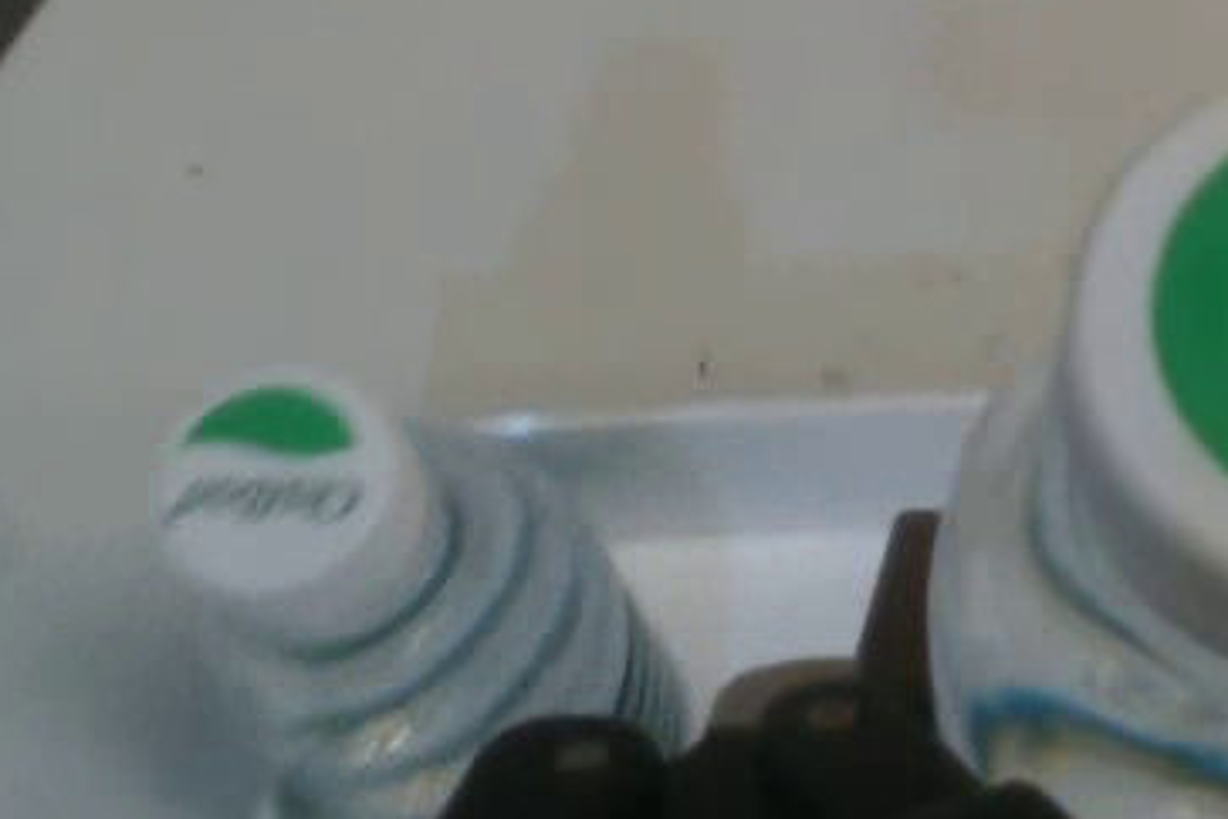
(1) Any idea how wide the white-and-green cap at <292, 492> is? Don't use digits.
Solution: four centimetres
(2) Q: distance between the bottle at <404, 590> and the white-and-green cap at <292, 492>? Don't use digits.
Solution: three centimetres
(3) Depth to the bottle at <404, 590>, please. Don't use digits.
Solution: twenty-eight centimetres
